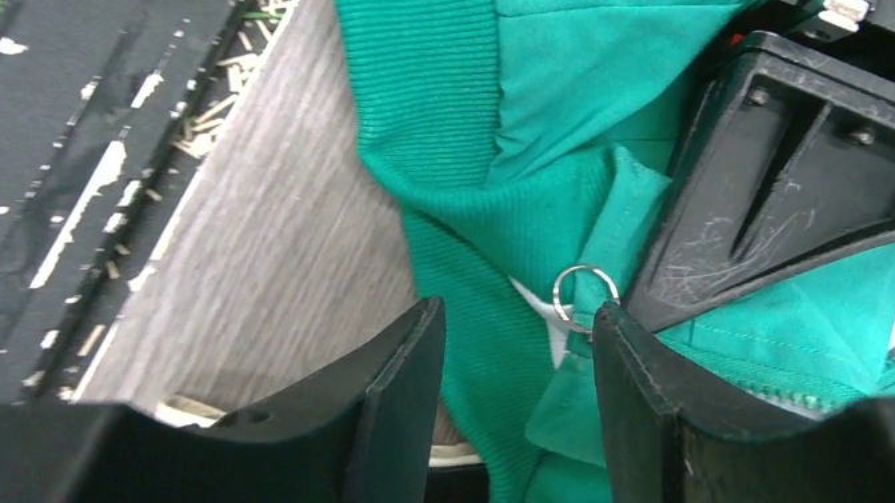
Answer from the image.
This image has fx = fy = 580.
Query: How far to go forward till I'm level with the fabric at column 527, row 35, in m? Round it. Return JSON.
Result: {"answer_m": 0.06}
